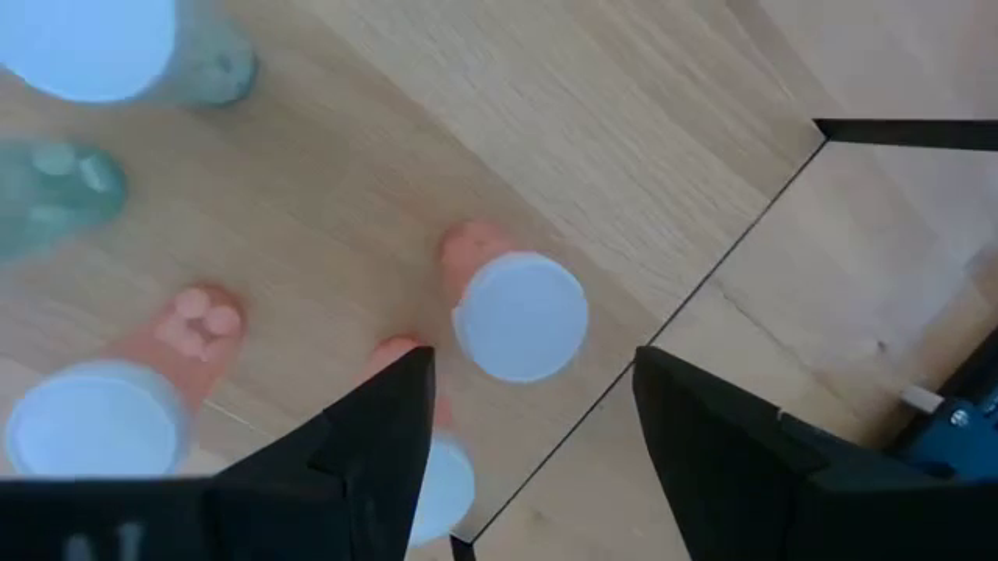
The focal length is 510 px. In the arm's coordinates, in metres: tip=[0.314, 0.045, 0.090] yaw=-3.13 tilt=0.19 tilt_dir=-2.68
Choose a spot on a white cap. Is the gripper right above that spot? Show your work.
White cap: at (521, 312)
Going straight down, the gripper lands at: (545, 365)
Offset right in the picture ≈ -0.006 m
Offset up in the picture ≈ 0.014 m
Picture right, in the arm's axes = (cos(yaw), sin(yaw)) = (cos(-3.13), sin(-3.13)) = (-1.000, -0.012)
Picture up, in the arm's axes = (-sin(yaw), cos(yaw)) = (0.012, -1.000)
Move = offset right × picture right + offset up × picture up = -0.006 × (-1.000, -0.012) + 0.014 × (0.012, -1.000) = (0.006, -0.014) m
Goal = tip + move = (0.314, 0.045) + (0.006, -0.014) = (0.320, 0.031) m
Length of the move = √(0.006² + (-0.014)²) = 0.015 m
Lined up (within 0.02 m)? 0.015 < 0.02, so yes
